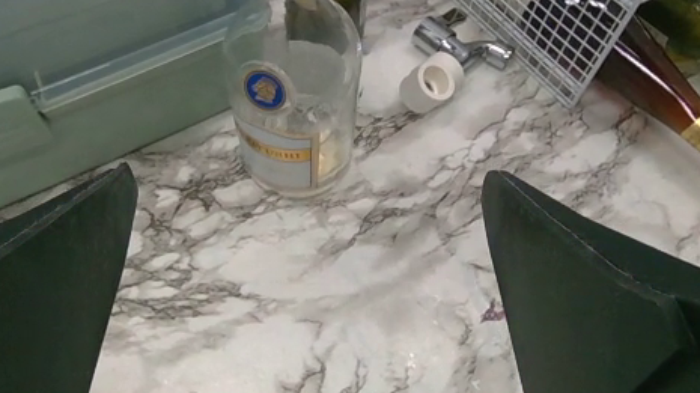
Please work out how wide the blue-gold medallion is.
The blue-gold medallion is approximately 2.7 centimetres in width.
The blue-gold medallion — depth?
The blue-gold medallion has a depth from the camera of 34.5 centimetres.
